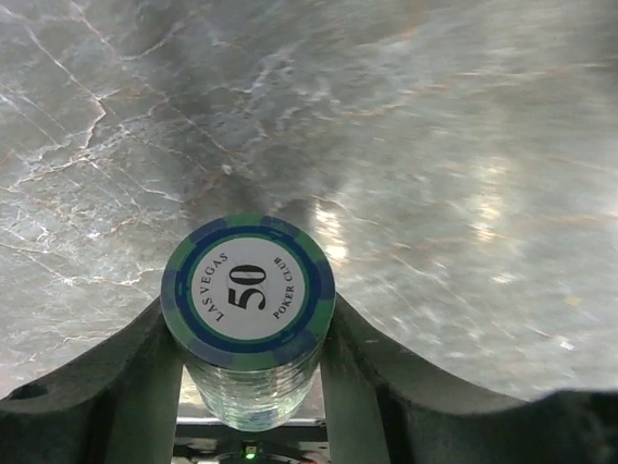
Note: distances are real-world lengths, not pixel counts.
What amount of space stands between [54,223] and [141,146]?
55 mm

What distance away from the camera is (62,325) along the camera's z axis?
22.0cm

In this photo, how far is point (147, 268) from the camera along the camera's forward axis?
17.7cm

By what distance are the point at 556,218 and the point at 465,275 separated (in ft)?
0.122

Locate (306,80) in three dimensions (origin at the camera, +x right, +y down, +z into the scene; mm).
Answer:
(-1, -36, 112)

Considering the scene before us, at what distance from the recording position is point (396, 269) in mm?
173

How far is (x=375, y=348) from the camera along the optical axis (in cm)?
9.4

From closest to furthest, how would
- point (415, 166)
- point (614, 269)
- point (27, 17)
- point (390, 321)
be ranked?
point (27, 17)
point (415, 166)
point (614, 269)
point (390, 321)

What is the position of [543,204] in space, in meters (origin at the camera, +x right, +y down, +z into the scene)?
(0.068, -0.008, 0.145)

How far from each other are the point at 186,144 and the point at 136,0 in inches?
1.57

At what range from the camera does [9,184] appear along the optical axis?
0.141 m

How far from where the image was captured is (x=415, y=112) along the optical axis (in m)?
0.119

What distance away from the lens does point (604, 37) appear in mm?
104

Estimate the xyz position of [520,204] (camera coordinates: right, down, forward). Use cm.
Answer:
(6.1, -0.8, 14.5)

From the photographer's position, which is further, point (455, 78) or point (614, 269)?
point (614, 269)

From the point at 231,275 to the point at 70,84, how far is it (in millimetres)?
62

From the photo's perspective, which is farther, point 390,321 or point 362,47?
point 390,321

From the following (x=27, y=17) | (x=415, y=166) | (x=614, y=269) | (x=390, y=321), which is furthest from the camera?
(x=390, y=321)

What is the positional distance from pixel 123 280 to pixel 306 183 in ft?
0.308

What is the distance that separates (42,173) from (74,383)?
92 millimetres

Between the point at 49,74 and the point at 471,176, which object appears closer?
the point at 49,74

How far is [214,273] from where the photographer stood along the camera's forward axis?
113mm

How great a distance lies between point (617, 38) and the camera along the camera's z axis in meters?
0.104
